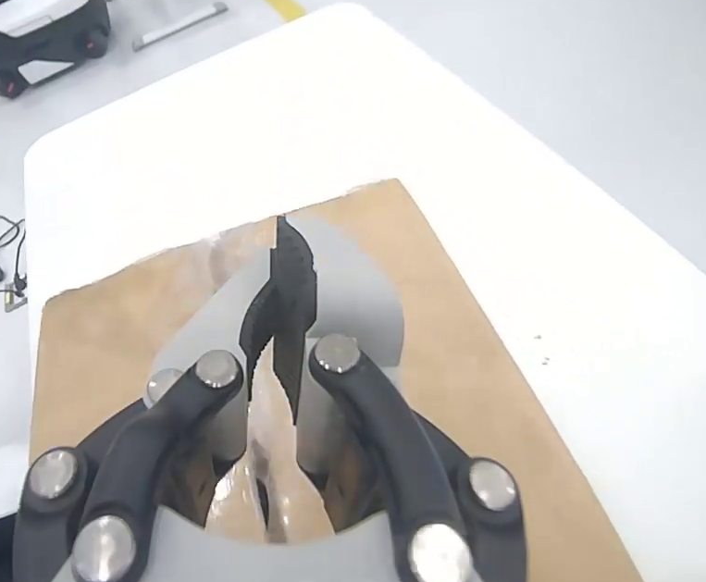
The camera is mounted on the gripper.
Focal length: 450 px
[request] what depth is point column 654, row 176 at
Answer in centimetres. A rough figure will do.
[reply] Point column 654, row 176 sits about 120 cm away.
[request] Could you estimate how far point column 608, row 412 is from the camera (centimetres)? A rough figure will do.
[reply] Roughly 35 cm.
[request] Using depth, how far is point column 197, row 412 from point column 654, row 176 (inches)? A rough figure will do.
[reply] The distance is about 56 in.
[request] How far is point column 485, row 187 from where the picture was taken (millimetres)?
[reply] That's 470 mm.
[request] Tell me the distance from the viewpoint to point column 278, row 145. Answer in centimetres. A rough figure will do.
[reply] 54 cm or so.
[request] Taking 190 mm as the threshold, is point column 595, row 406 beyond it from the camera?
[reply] Yes.
